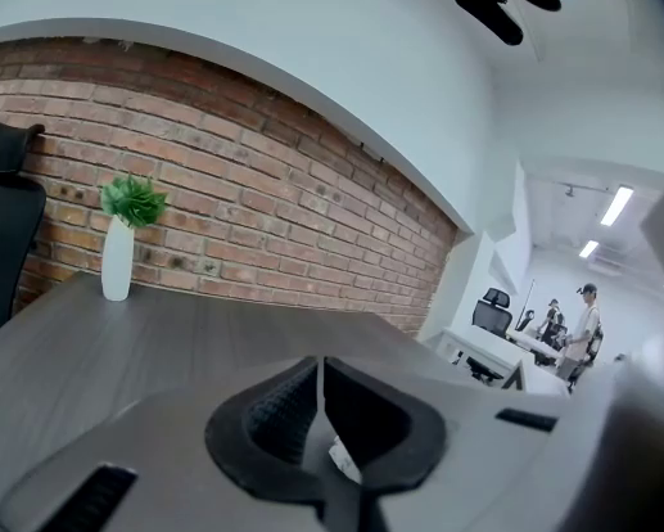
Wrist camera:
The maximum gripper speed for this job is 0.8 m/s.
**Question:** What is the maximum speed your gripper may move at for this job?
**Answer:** 0.8 m/s

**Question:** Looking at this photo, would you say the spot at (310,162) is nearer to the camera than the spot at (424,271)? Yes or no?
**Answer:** Yes

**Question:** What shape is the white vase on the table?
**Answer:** It is tall and slender with a rounded, roughly cylindrical body.

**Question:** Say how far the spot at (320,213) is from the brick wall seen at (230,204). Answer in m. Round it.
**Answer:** 0.31 m

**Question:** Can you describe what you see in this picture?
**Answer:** Your black gripper is over a grey table with a white vase of green leaves on it, beside a brick wall, with people, desks and office chairs in a bright room in the background.

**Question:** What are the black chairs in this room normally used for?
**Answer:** They are normally used for sitting on, such as when working at a desk.

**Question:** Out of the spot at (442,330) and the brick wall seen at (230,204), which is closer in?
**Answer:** The brick wall seen at (230,204)

